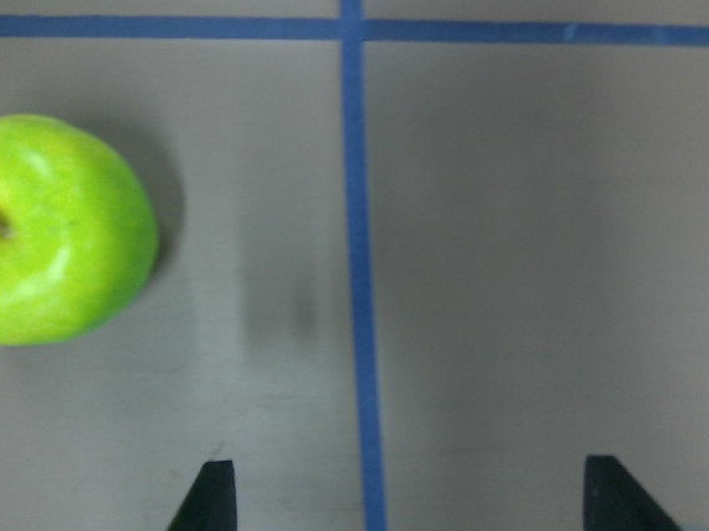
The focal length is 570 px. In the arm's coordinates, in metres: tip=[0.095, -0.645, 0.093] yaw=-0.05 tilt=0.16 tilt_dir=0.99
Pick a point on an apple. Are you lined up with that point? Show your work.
Apple: at (59, 226)
Going straight down, the gripper lands at: (374, 399)
Error right in the picture ≈ -0.109 m
Error up in the picture ≈ 0.074 m
Picture right, in the arm's axes = (cos(yaw), sin(yaw)) = (cos(-0.05), sin(-0.05)) = (0.999, -0.050)
Picture up, in the arm's axes = (-sin(yaw), cos(yaw)) = (0.050, 0.999)
Move = error right × picture right + error up × picture up = -0.109 × (0.999, -0.050) + 0.074 × (0.050, 0.999) = (-0.105, 0.079) m
Target = tip + move = (0.095, -0.645) + (-0.105, 0.079) = (-0.010, -0.566) m
Distance to move = √((-0.105)² + 0.079²) = 0.131 m
Lined up (within 0.02 m)? 0.131 ≥ 0.02, so no
